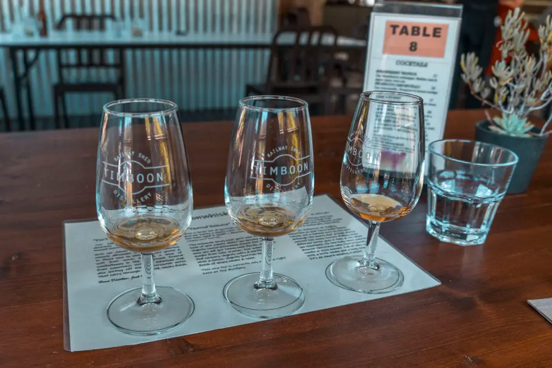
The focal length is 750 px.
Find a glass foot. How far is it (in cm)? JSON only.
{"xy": [149, 312], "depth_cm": 52.0}
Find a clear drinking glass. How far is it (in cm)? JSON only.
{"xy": [144, 205], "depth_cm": 50.1}
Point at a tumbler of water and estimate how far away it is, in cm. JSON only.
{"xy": [465, 189], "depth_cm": 66.6}
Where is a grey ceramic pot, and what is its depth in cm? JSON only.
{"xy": [520, 148], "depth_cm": 73.4}
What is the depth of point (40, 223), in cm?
63.2
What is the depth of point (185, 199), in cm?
50.7
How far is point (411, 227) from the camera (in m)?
0.666
